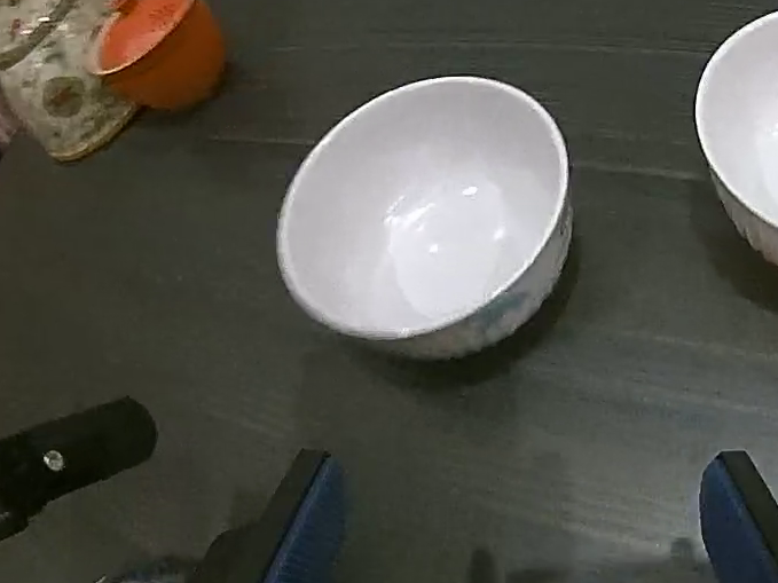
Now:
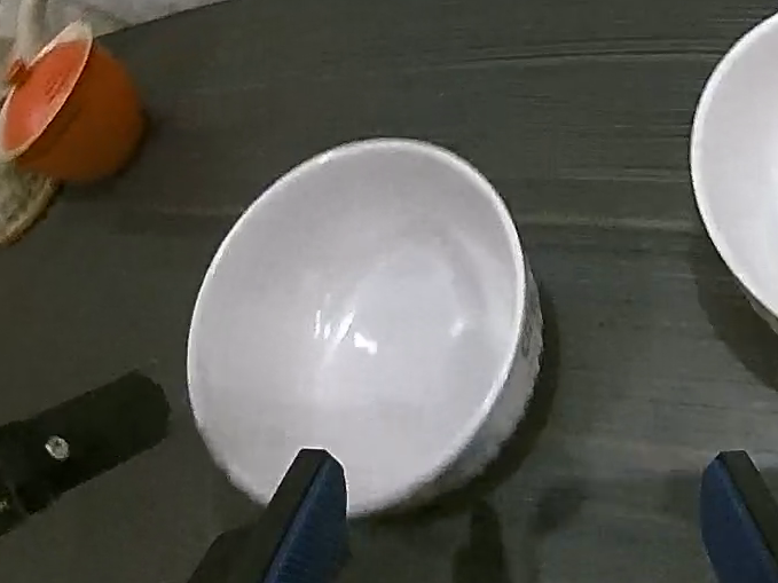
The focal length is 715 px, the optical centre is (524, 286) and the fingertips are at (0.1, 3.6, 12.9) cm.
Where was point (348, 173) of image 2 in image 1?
[429, 100]
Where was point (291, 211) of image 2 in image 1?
[377, 126]
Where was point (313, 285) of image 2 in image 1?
[387, 191]
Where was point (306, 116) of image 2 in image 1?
[381, 72]
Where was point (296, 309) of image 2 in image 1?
[370, 209]
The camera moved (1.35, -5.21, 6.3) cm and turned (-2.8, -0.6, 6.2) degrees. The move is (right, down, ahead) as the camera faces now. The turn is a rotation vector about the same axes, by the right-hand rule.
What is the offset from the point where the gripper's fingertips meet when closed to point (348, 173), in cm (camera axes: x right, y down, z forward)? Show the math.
Same point in image 1: (429, 100)
Lens distortion: small
With the camera's turn undone = (429, 100) rotated by (2.8, 0.6, -6.2) degrees = (414, 74)
Parallax in y = 74 − 173 = -99 px
Pixels from centre = 74 − 286 = -212 px
Depth = (focal length × move down − pixels from centre × move ahead) ÷ parallax = (715 × (-5.21) − (-212) × 6.3) ÷ (-99) = (-3725.15 − (-1335.6)) ÷ (-99) = -2389.55 ÷ (-99) = 24.1 cm
Right of the camera ≈ -6.1 cm
Down from the camera ≈ -3.9 cm
From the fingertips = (right, down, depth) − fingertips = (-6.1, -3.9, 24.1) − (0.1, 3.6, 12.9) = (-6.2, -7.5, 11.2) cm
If I closed now, would that point be between the fingertips? no
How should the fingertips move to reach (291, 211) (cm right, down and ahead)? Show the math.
Same point in image 1: (377, 126)
Lens distortion: small
With the camera's turn undone = (377, 126) rotated by (2.8, 0.6, -6.2) degrees = (365, 106)
Parallax in y = 106 − 211 = -105 px
Pixels from centre = 106 − 286 = -180 px
Depth = (focal length × move down − pixels from centre × move ahead) ÷ parallax = (715 × (-5.21) − (-180) × 6.3) ÷ (-105) = (-3725.15 − (-1134)) ÷ (-105) = -2591.15 ÷ (-105) = 24.7 cm
Right of the camera ≈ -8.4 cm
Down from the camera ≈ -2.7 cm
From the fingertips = (right, down, depth) − fingertips = (-8.4, -2.7, 24.7) − (0.1, 3.6, 12.9) = (-8.5, -6.3, 11.8) cm
If I closed now, would that point be between the fingertips? no
